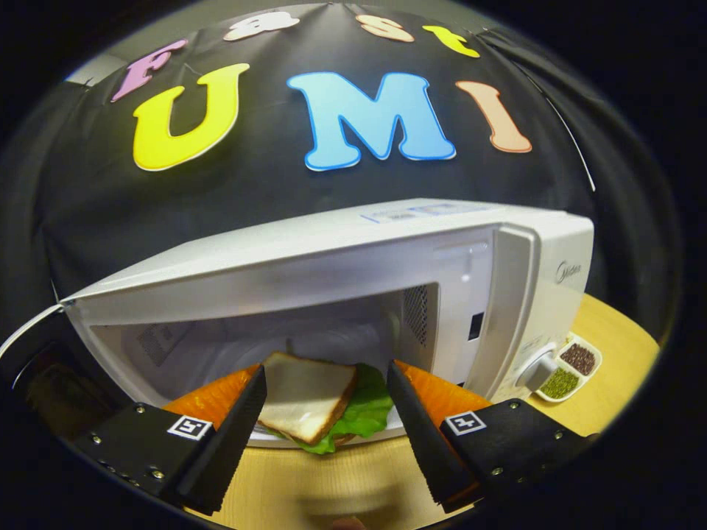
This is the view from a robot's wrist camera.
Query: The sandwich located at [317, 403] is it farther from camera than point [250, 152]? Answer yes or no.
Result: no
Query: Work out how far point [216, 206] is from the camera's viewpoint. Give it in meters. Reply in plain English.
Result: Along the camera's viewing axis, point [216, 206] is 0.403 meters out.
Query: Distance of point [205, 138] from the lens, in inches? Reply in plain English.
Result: From where the picture was taken, point [205, 138] is about 14.0 inches away.
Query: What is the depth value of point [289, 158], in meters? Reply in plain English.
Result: In camera coordinates, point [289, 158] has a depth of 0.411 meters.
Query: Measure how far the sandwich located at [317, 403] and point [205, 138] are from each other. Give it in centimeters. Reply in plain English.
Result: The distance from the sandwich located at [317, 403] to point [205, 138] is 55.0 centimeters.
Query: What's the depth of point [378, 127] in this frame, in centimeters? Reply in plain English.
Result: Seen from the camera, point [378, 127] lies at a depth of 42.7 centimeters.
